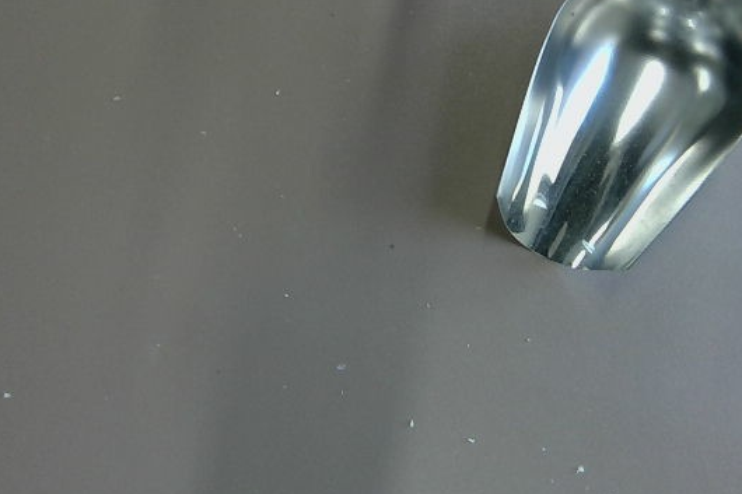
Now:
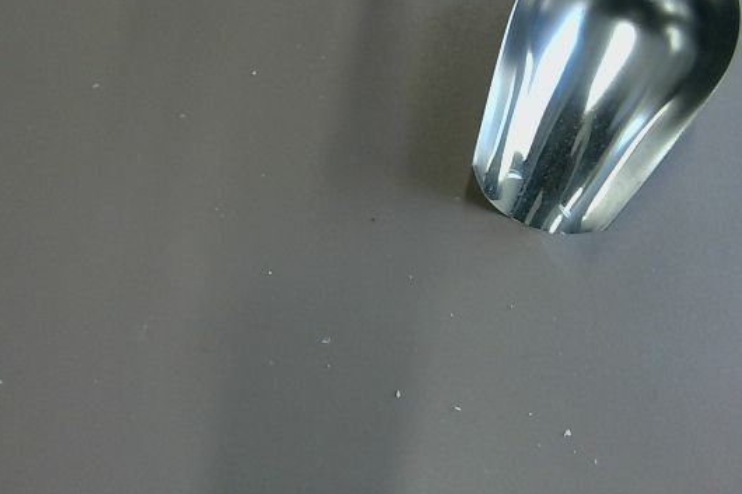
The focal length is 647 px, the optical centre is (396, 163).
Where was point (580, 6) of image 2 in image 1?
[610, 41]
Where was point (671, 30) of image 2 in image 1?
[700, 70]
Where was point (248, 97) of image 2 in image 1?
[270, 116]
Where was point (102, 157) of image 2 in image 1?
[120, 171]
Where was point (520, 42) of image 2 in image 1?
[549, 74]
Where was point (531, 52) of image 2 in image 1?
[560, 85]
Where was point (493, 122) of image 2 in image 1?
[519, 152]
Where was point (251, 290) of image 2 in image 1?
[266, 312]
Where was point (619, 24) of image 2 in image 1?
[649, 61]
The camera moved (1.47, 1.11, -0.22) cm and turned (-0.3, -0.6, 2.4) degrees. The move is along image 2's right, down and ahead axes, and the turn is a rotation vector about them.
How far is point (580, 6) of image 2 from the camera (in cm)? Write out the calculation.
Same point in image 1: (610, 41)
Lens distortion: small
With the camera's turn undone = (610, 41) rotated by (0.3, 0.6, -2.4) degrees = (612, 28)
Disparity in x = 612 - 580 = 32 px
Pixels from centre = 612 - 396 = 216 px
Depth = (focal length * move right - pixels from centre * move ahead) / disparity = (647 * 1.47 - 216 * (-0.22)) / 32 = (951.09 - (-47.52)) / 32 = 998.61 / 32 = 31.2 cm
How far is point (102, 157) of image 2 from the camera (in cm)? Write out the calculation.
Same point in image 1: (120, 171)
Lens distortion: small
With the camera's turn undone = (120, 171) rotated by (0.3, 0.6, -2.4) degrees = (129, 179)
Disparity in x = 129 - 102 = 27 px
Pixels from centre = 129 - 396 = -267 px
Depth = (focal length * move right - pixels from centre * move ahead) / disparity = (647 * 1.47 - (-267) * (-0.22)) / 27 = (951.09 - 58.74) / 27 = 892.35 / 27 = 33.1 cm
